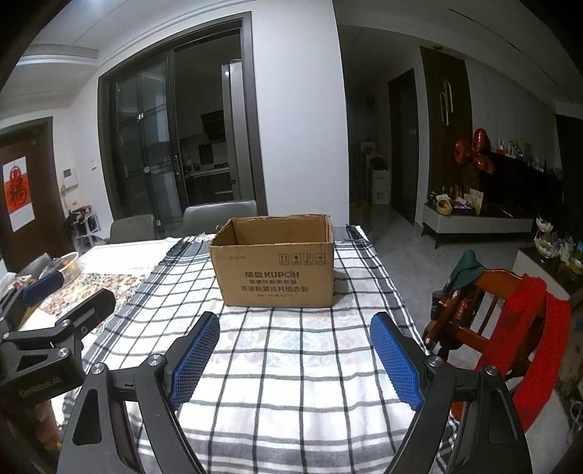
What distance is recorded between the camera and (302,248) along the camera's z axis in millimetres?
383

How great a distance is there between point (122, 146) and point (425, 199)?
10.712ft

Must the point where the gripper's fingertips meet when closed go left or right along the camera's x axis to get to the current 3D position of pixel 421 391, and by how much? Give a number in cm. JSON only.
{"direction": "right", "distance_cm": 4.5}

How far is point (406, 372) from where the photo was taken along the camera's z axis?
0.244 ft

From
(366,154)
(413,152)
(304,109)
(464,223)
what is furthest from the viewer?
(366,154)

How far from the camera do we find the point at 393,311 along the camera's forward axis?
1.362ft

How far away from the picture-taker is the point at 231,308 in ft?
1.538

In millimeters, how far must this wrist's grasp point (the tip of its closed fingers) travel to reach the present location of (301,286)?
298

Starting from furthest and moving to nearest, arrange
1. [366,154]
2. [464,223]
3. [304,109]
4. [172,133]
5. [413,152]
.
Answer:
[366,154]
[413,152]
[464,223]
[172,133]
[304,109]

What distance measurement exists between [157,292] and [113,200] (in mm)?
1853

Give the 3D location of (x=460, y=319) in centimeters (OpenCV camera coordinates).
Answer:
(43.6, 17.9, 45.4)

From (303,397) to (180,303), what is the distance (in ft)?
1.209

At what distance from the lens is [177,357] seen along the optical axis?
7.6cm

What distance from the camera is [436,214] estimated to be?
198.1 cm

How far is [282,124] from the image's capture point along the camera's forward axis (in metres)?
1.329

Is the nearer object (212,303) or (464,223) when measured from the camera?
(212,303)

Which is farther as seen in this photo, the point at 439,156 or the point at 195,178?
the point at 195,178

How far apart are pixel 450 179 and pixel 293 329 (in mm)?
2616

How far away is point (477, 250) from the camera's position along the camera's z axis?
194.9 centimetres

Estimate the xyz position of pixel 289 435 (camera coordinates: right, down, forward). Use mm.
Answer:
(-7, 241, 220)

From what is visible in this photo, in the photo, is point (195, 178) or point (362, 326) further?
point (195, 178)

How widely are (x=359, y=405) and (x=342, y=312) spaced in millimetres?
205

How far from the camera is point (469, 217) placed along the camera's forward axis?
6.157ft

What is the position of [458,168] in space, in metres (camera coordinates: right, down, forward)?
(1.893, -0.950, 1.958)

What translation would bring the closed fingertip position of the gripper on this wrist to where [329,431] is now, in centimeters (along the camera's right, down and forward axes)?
(4.4, 19.9, 9.2)

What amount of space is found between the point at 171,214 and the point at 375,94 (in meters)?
3.538

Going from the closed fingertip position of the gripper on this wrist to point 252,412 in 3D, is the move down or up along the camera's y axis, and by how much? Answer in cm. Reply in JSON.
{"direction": "down", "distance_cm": 19.1}
